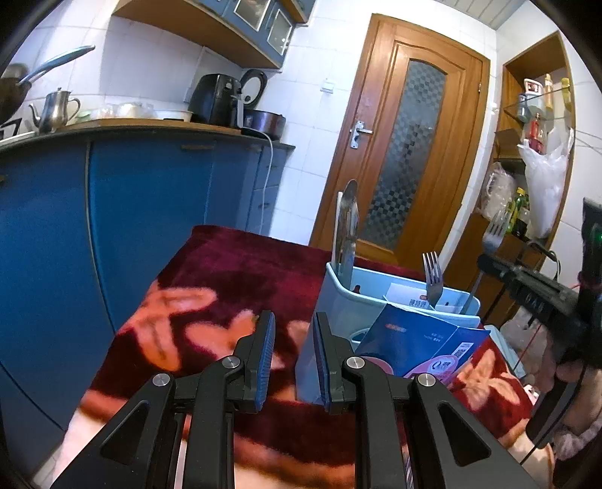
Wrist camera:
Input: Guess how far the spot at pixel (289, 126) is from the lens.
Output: Roughly 1319 mm
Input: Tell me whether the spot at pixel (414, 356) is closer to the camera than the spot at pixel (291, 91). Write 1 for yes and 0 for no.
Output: 1
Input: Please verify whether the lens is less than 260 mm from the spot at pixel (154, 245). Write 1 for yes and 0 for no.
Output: 0
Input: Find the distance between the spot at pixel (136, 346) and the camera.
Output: Roughly 183 mm
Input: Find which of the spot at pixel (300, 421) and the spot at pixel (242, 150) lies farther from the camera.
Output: The spot at pixel (242, 150)
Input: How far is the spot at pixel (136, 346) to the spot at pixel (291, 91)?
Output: Roughly 1556 mm
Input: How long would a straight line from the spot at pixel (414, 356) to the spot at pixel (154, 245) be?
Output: Roughly 690 mm
